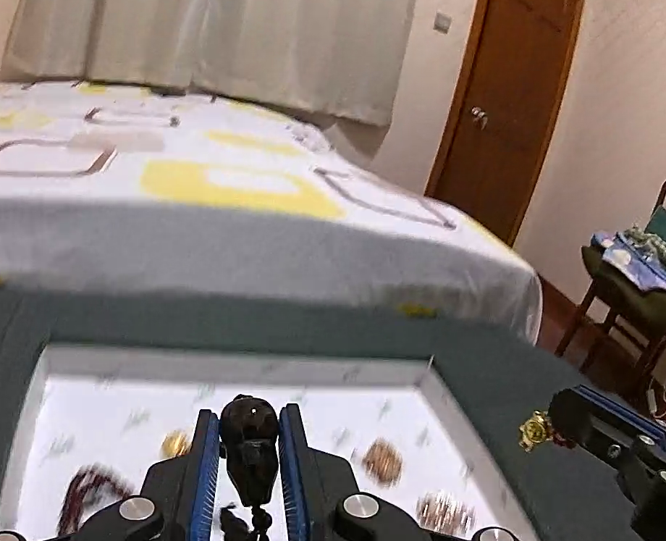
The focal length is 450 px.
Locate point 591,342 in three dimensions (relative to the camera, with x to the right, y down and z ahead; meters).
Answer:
(1.356, 0.329, 1.999)

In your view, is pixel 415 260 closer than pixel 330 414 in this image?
No

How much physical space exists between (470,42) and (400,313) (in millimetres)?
1965

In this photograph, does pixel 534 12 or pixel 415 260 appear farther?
pixel 534 12

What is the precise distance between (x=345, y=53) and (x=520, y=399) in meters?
1.700

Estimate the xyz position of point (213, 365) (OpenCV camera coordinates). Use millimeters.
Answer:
(-89, 71, 321)

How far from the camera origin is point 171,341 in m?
0.392

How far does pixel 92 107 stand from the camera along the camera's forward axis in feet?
3.385

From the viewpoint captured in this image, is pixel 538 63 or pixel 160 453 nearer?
pixel 160 453

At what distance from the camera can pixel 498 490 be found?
0.288 m

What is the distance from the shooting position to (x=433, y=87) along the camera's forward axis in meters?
2.059

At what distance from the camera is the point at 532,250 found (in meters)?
2.651

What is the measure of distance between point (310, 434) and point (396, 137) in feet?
6.543

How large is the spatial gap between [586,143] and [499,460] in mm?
2570

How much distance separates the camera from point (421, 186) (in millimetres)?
2305

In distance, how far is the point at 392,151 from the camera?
2148mm

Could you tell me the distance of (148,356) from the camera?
0.982 ft

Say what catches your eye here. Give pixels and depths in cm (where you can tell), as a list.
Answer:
- bed (63,190): 43.6 cm
- dark bead pendant (250,451): 10.4 cm
- chair (648,308)
- white-lined green tray (41,379): 25.5 cm
